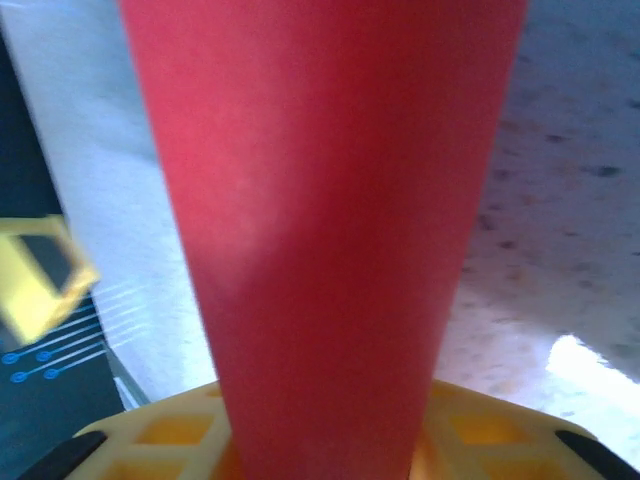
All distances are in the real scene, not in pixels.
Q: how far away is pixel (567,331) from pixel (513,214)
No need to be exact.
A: They're about 0.03 metres apart.
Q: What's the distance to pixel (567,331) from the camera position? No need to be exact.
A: It's about 0.09 metres away.
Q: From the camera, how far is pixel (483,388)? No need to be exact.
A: It's roughly 0.12 metres from the lens.
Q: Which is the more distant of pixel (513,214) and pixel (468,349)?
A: The more distant is pixel (468,349).
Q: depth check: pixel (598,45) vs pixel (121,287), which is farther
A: Pixel (121,287) is farther.
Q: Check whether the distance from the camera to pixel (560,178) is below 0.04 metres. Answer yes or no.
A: No.
